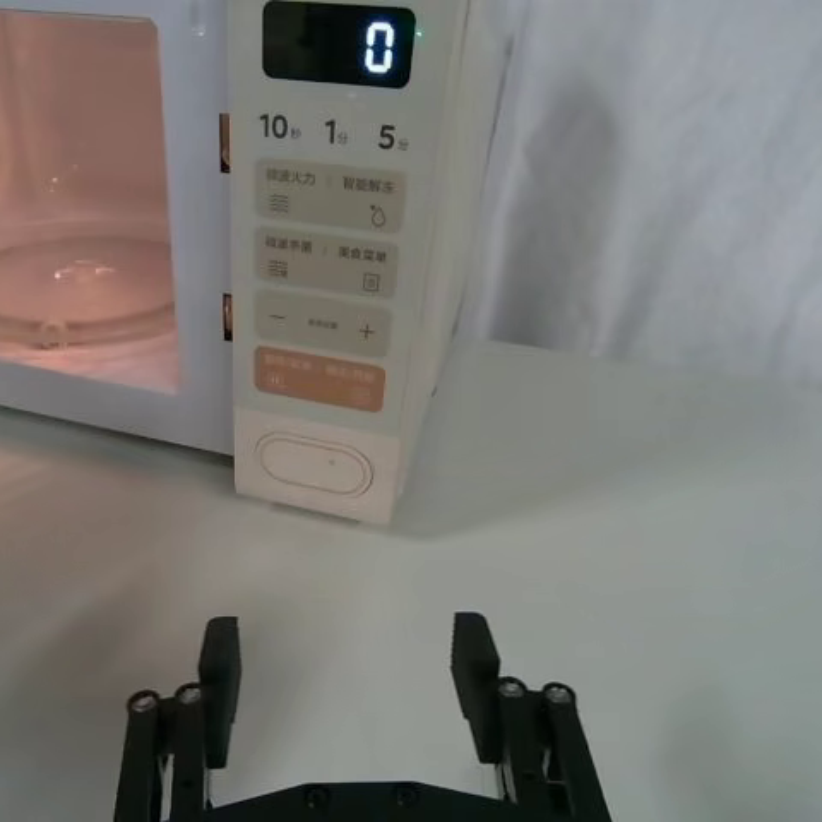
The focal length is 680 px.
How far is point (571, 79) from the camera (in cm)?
50.9
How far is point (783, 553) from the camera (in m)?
0.346
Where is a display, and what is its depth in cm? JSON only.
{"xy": [339, 41], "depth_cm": 22.5}
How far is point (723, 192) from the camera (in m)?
0.519
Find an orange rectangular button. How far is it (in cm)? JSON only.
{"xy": [319, 379], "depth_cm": 29.5}
